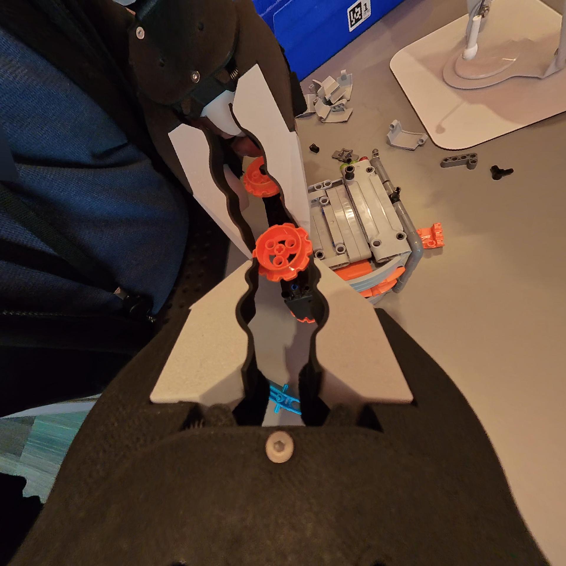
1. How far back from the lens is point (28, 117) in inches?
From where the picture was taken, point (28, 117) is about 7.2 in away.
2. How far back from the lens is point (444, 140) in inches?
From where the picture was taken, point (444, 140) is about 11.0 in away.
3. How far back from the lens is point (561, 167) in inches?
From where the picture was taken, point (561, 167) is about 8.8 in away.
4. How far back from the lens is point (400, 374) in inches?
From where the picture was taken, point (400, 374) is about 2.7 in away.
